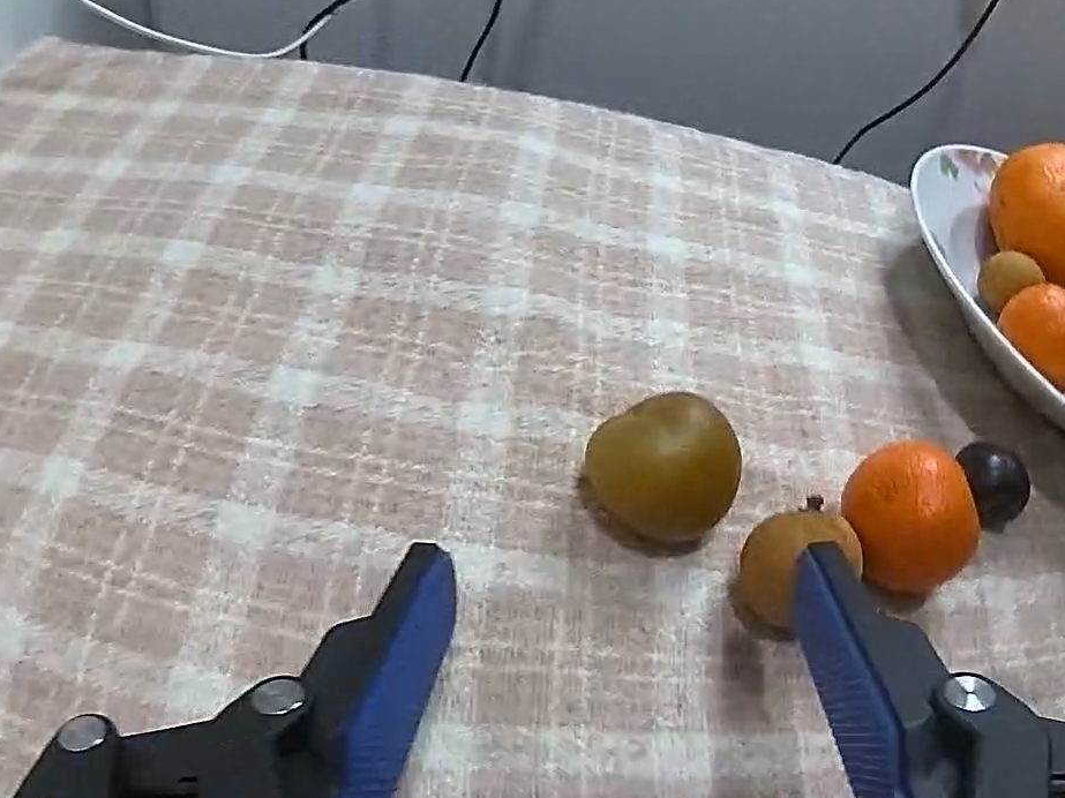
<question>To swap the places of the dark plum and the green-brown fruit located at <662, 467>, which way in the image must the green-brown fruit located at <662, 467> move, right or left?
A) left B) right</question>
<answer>B</answer>
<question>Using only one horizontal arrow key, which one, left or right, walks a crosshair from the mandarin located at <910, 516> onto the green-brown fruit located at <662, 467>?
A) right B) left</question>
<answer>B</answer>
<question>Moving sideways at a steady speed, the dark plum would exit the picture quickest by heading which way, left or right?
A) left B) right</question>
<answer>B</answer>
